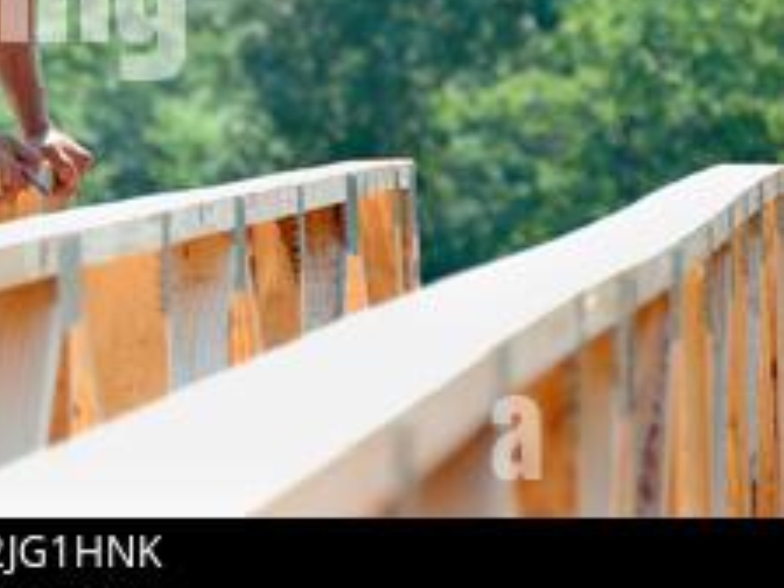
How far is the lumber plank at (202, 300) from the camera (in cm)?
735.2
